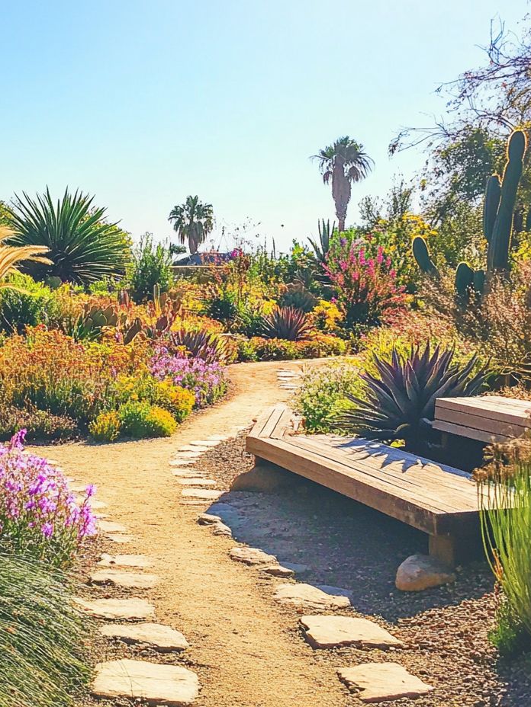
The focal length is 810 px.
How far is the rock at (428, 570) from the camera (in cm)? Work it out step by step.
Opposite edges: (395, 586), (452, 572)
Actual size ≈ 28.4 cm
Apparent size = √((452 − 395)² + (586 − 572)²) = 59 px
Distance = focal length × actual size / apparent size = 810 × 28.4 / 59 = 389.9 cm
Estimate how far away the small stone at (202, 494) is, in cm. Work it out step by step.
Opposite edges: (181, 492), (220, 495)
Actual size ≈ 29.3 cm
Apparent size = √((220 − 181)² + (495 − 492)²) = 39 px
Distance = focal length × actual size / apparent size = 810 × 29.3 / 39 = 608.5 cm
